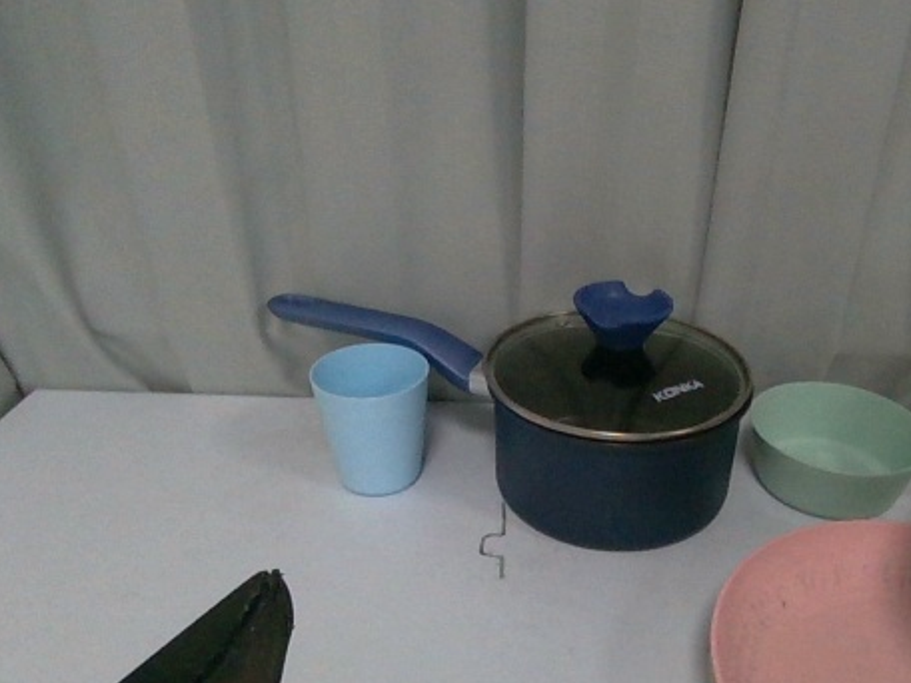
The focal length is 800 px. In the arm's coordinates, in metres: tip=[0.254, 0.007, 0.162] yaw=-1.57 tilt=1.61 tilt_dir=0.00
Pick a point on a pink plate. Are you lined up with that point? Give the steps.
Pink plate: pixel (848, 680)
Going straight down, the gripper lands: below the image
Error right in the image ≈ 0.163 m
Error up in the image ≈ 0.212 m
Image right, in the arm's axes = (cos(yaw), sin(yaw)) = (cos(-1.57), sin(-1.57)) = (0.001, -1.000)
Image up, in the arm's axes = (-sin(yaw), cos(yaw)) = (1.000, 0.001)
Move = error right * image right + error up * image up = 0.163 * (0.001, -1.000) + 0.212 * (1.000, 0.001) = (0.212, -0.163) m
Target = tip + move = (0.254, 0.007) + (0.212, -0.163) = (0.466, -0.156) m
Length of the move = sqrt(0.212^2 + (-0.163)^2) = 0.267 m
Lined up (within 0.02 m)? 0.267 >= 0.02, so no
